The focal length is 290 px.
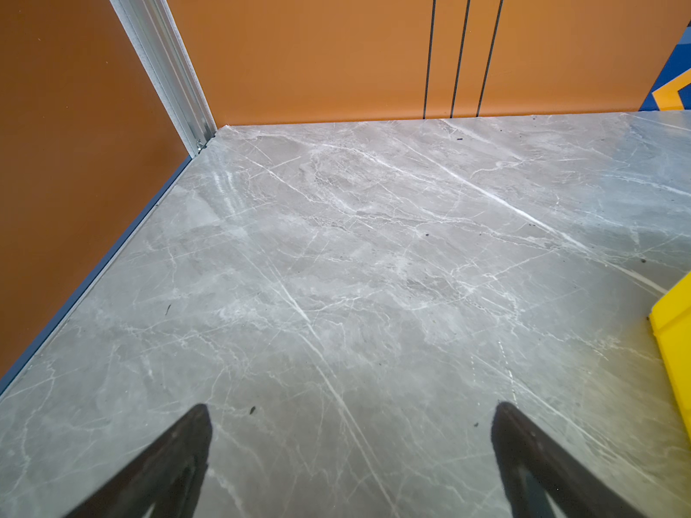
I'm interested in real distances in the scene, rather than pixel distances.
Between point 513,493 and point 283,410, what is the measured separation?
0.121m

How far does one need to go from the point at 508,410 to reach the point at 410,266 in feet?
0.466

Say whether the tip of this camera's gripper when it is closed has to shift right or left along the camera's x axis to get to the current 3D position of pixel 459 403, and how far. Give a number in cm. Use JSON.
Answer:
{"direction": "right", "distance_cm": 6.1}

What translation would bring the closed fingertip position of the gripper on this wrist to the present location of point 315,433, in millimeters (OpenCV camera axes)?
(-19, 39, 66)

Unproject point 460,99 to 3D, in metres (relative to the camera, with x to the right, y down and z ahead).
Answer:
(0.157, -0.204, 0.389)

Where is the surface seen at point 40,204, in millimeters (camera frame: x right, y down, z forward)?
(-274, -46, 271)

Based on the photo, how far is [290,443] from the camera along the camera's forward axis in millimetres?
159

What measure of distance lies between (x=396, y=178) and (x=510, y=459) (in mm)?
253

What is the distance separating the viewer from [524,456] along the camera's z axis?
0.259 feet

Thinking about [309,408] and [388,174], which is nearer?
[309,408]

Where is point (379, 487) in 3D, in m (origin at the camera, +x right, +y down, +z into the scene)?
(0.017, 0.103, 0.142)

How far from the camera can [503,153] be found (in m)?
0.307

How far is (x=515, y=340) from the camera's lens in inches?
7.01

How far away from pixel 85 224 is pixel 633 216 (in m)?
0.515

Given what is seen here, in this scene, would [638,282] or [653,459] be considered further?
[638,282]

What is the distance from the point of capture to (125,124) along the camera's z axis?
35.3 cm

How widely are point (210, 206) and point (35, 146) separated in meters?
0.148

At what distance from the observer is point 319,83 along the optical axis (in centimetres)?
40.0

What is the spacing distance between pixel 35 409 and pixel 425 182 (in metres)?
0.331

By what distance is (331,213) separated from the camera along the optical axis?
276 millimetres

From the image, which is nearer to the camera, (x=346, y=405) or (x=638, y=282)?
(x=346, y=405)

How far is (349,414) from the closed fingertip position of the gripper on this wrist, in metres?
0.077

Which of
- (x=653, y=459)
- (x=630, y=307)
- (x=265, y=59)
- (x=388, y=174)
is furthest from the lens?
(x=265, y=59)

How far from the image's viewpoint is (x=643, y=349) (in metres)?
0.165

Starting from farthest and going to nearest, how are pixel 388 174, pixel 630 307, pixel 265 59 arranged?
pixel 265 59, pixel 388 174, pixel 630 307

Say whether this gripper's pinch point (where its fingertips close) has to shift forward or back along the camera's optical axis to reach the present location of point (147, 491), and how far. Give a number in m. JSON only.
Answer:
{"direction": "back", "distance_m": 0.028}

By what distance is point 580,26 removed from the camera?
317 mm
